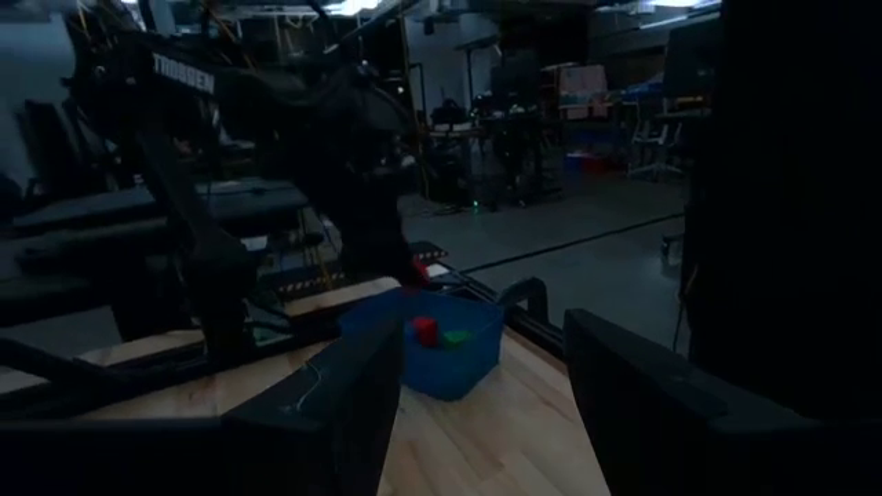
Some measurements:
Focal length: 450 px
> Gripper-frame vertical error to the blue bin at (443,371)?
Down: 0.238 m.
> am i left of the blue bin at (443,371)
no
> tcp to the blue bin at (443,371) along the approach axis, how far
Roughly 0.312 m.
